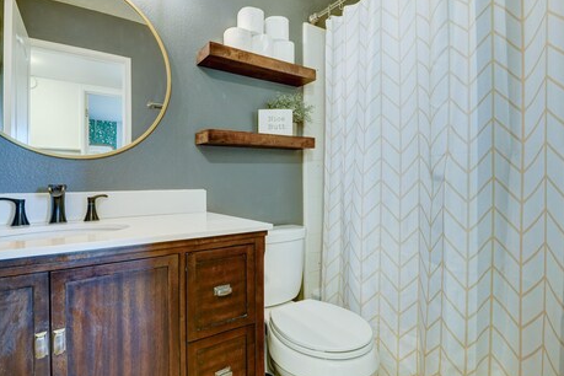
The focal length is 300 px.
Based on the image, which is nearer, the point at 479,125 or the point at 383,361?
the point at 479,125

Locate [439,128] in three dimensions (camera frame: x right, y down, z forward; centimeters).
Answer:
(66, -25, 128)

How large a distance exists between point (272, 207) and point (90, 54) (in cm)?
116

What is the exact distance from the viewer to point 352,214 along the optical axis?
5.44 ft

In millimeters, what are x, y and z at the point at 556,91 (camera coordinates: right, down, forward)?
(881, -314, 990)

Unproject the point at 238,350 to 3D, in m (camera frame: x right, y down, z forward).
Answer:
(-0.15, 0.56, 1.04)

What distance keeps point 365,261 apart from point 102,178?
1.32 m

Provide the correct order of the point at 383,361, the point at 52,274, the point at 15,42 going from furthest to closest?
the point at 383,361 → the point at 15,42 → the point at 52,274

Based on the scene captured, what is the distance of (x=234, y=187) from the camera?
163cm

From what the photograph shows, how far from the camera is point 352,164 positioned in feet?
5.48

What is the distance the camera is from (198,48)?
1.49 meters

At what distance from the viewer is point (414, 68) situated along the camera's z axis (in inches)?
54.5

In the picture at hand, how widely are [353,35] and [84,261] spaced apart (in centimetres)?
167

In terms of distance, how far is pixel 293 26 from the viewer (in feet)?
6.08

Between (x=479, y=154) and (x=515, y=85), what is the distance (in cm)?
27

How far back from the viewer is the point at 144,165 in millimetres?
1346

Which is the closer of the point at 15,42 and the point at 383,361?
the point at 15,42

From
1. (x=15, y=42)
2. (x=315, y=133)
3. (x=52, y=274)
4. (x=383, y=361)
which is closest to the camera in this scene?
(x=52, y=274)

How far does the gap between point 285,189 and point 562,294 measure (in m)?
1.26

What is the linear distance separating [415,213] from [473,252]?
290mm

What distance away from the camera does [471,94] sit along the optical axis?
118 centimetres

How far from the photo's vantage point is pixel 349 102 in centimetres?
170
